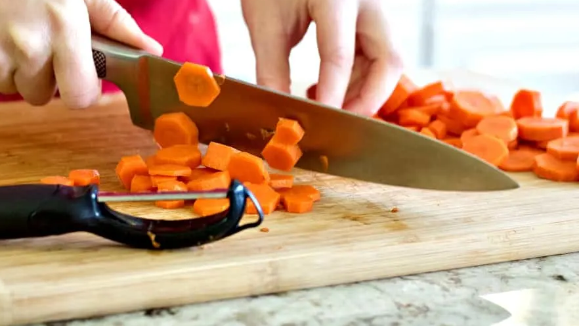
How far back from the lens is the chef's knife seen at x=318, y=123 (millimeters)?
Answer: Around 625 mm.
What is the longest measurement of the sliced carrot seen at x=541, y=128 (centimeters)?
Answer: I'd put the sliced carrot seen at x=541, y=128 at 2.8 cm.
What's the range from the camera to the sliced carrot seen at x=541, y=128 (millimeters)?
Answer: It's about 682 mm away.
